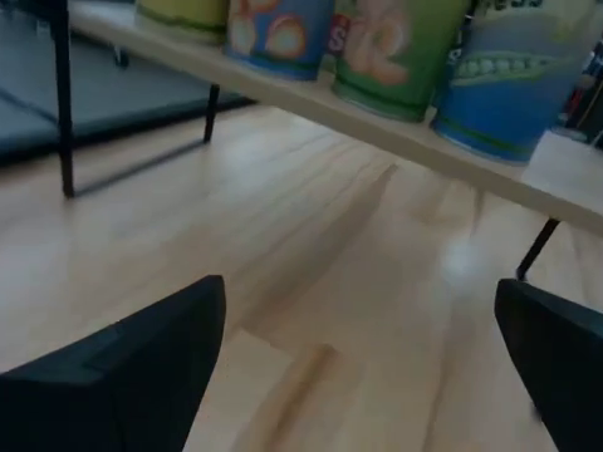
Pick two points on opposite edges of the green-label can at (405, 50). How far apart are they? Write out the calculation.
Real size ≈ 5.9 cm
Opposite edges: (349, 29), (442, 64)
Apparent size = sqrt((442 - 349)^2 + (64 - 29)^2) = 99 px
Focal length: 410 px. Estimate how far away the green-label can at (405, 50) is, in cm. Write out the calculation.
Distance = focal length * real size / apparent size = 410 * 5.9 / 99 = 24.4 cm
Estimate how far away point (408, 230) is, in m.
0.451
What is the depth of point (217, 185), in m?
0.419
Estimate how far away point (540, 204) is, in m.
0.220
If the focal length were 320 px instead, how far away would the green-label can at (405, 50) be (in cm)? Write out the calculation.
Distance = focal length * real size / apparent size = 320 * 5.9 / 99 = 19.1 cm
